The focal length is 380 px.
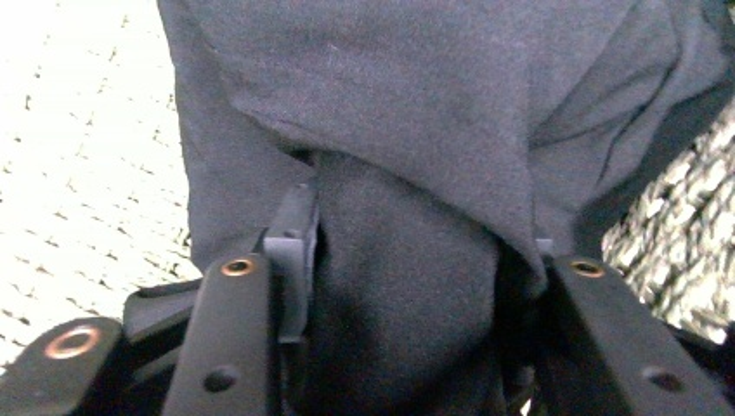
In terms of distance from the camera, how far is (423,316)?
3.04 inches

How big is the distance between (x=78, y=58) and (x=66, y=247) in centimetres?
7.4

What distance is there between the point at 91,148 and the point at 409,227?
0.440ft

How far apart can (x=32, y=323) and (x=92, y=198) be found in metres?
0.065

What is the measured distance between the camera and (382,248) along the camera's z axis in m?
0.079

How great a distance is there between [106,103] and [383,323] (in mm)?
133

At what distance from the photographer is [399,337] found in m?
0.078

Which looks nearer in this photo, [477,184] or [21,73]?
[477,184]

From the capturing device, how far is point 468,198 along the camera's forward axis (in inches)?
2.91

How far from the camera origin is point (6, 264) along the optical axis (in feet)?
0.505

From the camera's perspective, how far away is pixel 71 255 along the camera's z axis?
0.152 metres

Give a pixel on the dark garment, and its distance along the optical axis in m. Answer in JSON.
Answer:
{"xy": [408, 295], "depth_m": 0.078}

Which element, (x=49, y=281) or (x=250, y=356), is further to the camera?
(x=49, y=281)

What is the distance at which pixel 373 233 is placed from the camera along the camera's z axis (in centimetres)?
7.9

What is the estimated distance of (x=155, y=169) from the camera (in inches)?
5.65

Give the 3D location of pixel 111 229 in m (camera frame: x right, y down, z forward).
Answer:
(-0.102, 0.009, 0.149)

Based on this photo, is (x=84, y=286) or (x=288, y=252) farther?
(x=84, y=286)

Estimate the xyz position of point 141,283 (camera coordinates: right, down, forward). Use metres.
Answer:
(-0.093, 0.031, 0.154)
